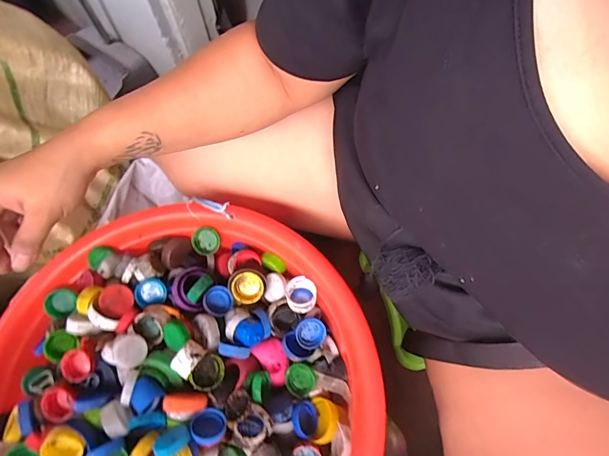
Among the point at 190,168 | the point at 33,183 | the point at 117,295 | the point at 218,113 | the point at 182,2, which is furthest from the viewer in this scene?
the point at 182,2

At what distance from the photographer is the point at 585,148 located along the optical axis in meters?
0.19

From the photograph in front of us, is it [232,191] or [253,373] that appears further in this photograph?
[232,191]

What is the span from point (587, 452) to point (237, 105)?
0.39 meters

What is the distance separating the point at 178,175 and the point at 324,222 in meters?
0.19

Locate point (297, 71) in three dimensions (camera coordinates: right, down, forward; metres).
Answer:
(-0.005, -0.128, 0.320)

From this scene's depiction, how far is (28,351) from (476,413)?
44.8 centimetres

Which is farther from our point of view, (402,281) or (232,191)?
(232,191)

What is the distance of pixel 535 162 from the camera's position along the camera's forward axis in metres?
0.19

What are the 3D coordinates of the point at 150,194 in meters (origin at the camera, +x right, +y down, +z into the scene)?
(-0.270, -0.059, 0.691)

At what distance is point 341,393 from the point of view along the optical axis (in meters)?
0.39

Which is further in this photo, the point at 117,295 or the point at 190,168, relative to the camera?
the point at 190,168

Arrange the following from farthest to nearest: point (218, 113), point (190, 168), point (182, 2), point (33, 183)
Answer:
point (182, 2) → point (190, 168) → point (218, 113) → point (33, 183)

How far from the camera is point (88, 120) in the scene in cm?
33.1

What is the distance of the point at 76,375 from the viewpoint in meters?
0.38

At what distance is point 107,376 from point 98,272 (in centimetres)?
11.0

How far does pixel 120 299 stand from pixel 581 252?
1.311 ft

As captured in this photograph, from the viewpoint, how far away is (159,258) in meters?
0.44

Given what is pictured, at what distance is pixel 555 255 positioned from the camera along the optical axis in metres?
0.20

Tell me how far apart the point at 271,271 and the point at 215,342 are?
94 millimetres

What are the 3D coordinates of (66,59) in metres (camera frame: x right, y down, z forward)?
(-0.371, -0.263, 0.617)

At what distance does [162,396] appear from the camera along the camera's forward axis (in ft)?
1.20

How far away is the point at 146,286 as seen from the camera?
0.42 meters
